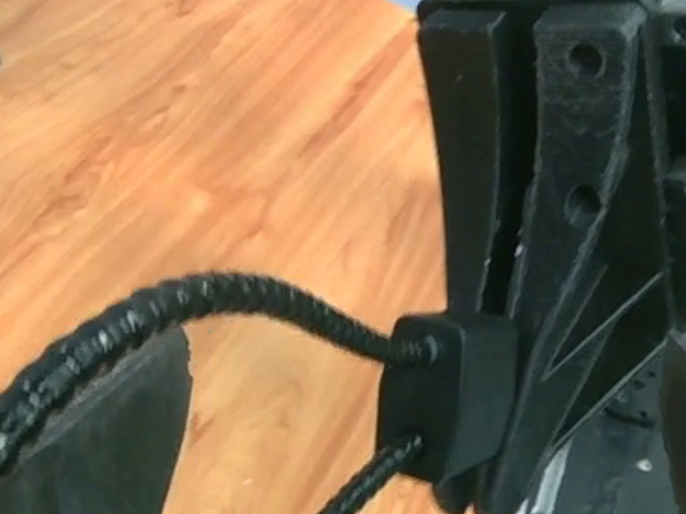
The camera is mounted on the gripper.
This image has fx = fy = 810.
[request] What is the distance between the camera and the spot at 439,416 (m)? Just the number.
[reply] 0.169
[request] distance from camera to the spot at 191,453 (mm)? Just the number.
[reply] 480
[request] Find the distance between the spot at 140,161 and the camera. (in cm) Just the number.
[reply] 60.4
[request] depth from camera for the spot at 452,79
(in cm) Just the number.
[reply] 19.1
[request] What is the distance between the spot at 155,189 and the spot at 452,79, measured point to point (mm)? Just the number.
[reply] 431
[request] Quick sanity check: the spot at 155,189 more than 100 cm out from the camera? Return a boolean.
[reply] false
